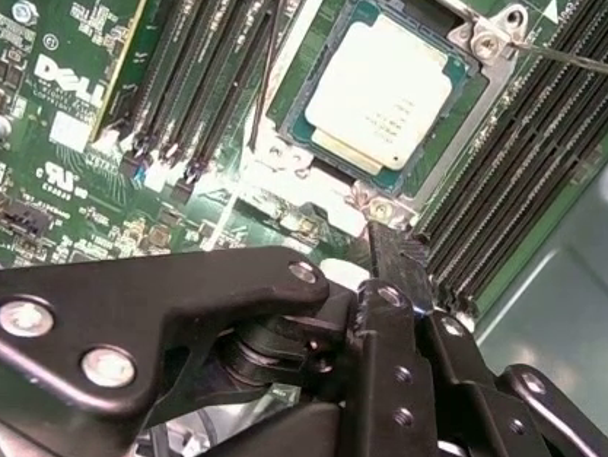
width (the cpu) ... 0.043m
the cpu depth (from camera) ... 0.204m
